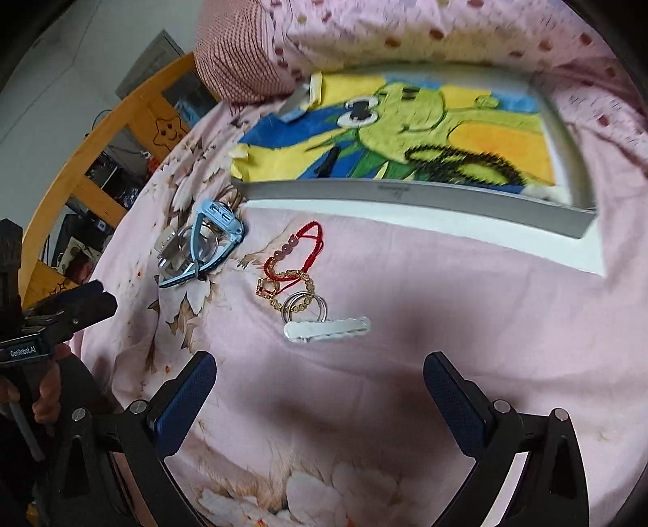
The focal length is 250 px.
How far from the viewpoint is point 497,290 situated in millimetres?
128

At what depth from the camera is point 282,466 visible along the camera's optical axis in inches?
5.12

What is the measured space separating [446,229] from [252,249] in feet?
0.549

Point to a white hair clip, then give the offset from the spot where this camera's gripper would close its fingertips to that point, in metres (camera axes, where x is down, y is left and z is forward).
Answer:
(328, 328), offset (-0.006, -0.005, 0.032)

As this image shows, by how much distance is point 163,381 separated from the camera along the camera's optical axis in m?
0.194

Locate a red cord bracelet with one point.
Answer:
[300, 251]

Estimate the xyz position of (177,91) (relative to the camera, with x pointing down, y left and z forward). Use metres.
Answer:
(-1.215, 0.906, 1.034)

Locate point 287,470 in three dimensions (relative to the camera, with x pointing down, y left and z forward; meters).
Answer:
(0.123, 0.021, 0.128)

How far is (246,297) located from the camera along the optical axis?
199 mm

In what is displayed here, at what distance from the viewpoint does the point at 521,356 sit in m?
0.104

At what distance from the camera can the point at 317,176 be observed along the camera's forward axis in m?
0.233

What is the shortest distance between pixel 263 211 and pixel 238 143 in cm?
9.8

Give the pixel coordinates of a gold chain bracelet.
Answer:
(284, 288)

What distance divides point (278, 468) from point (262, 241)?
0.188 meters

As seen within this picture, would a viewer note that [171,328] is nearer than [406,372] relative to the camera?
No

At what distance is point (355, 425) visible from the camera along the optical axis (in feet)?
0.421

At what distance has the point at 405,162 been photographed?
0.646ft

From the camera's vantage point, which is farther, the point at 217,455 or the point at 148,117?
the point at 148,117

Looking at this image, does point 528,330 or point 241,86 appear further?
point 241,86

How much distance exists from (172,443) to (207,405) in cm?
12.2

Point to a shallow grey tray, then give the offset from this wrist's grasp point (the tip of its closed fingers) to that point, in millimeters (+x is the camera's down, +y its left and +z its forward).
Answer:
(405,195), offset (-101, -62, 39)
